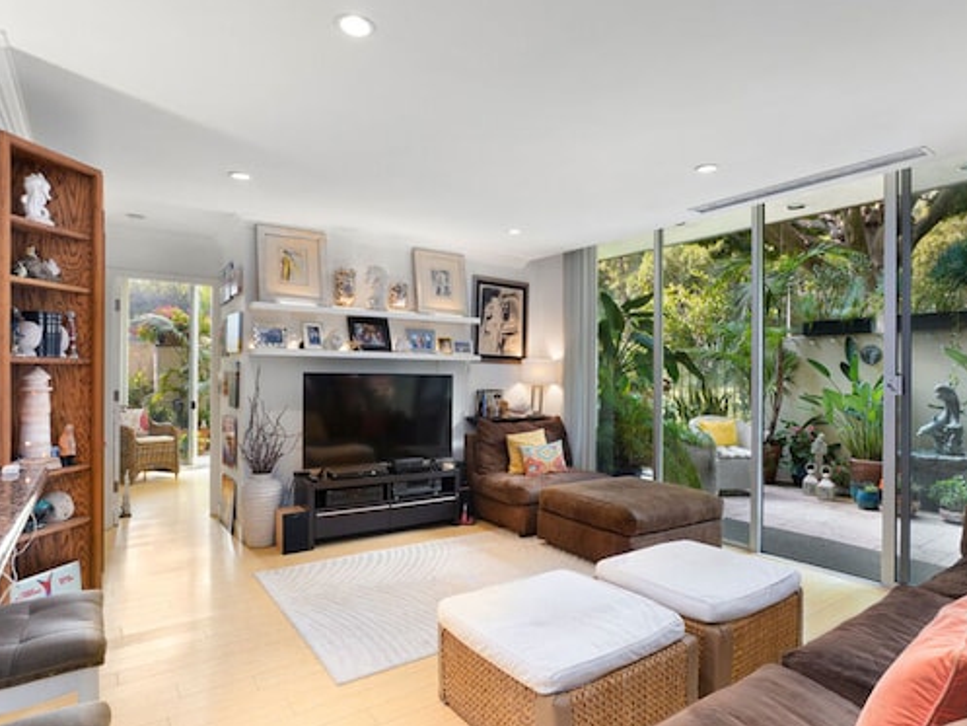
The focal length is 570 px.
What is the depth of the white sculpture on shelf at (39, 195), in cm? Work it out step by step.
Edges: (35, 171), (39, 223)
Physical size: about 22.6 cm
Size in the image = sqrt((39 - 35)^2 + (223 - 171)^2) = 52 px
Distance from the camera = focal length * physical size / size in the image = 570 * 22.6 / 52 = 247.7 cm
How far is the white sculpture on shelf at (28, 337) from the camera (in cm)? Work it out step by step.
Edges: (28, 319), (28, 356)
Physical size: about 16.3 cm
Size in the image = 356 - 319 = 37 px
Distance from the camera = focal length * physical size / size in the image = 570 * 16.3 / 37 = 251.1 cm
